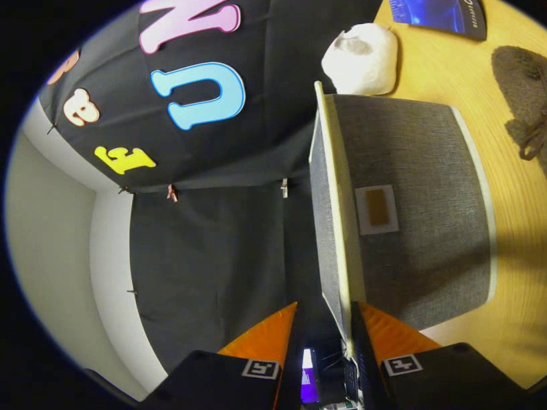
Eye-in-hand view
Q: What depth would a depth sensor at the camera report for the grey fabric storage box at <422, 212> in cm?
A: 14
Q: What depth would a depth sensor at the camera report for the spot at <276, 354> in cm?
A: 8
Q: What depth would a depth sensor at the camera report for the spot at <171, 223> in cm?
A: 124
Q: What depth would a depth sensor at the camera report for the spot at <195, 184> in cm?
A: 130
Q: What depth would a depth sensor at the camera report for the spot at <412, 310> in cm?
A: 13
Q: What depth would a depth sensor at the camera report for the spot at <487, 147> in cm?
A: 14
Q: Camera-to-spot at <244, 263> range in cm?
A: 108
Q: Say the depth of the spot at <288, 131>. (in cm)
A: 92
